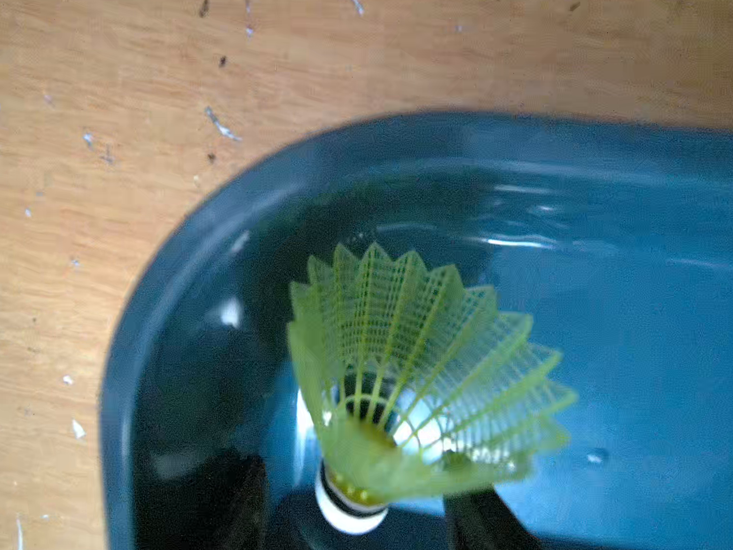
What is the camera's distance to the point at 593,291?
0.334 ft

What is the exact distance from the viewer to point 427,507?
0.124m

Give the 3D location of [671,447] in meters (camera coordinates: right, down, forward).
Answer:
(0.100, 0.053, 0.114)

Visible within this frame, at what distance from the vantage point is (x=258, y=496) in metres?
0.082

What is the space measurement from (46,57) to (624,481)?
22.4 centimetres

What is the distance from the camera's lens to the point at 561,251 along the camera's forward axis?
3.93 inches

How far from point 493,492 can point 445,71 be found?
3.92 inches

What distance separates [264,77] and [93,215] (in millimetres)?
71

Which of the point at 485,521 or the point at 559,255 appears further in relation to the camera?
the point at 559,255

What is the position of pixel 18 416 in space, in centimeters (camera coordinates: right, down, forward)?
(-14.0, 5.3, 12.2)

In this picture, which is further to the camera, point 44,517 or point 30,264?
point 44,517

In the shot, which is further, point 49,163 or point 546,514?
point 546,514

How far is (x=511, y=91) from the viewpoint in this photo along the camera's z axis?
0.093 metres

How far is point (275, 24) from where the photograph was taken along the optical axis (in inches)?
3.55

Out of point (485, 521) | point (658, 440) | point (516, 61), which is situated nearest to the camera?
point (485, 521)

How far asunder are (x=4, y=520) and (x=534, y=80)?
260 mm

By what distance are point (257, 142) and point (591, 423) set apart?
0.136 meters

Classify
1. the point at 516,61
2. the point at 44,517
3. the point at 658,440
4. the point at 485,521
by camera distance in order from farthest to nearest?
the point at 44,517 > the point at 658,440 > the point at 516,61 > the point at 485,521

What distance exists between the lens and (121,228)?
0.104 metres

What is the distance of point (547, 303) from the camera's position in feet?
0.340

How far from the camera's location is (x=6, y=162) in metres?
0.099

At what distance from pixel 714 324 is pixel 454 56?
0.105 metres

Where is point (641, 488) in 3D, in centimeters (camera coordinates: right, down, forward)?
(9.4, 6.9, 11.8)
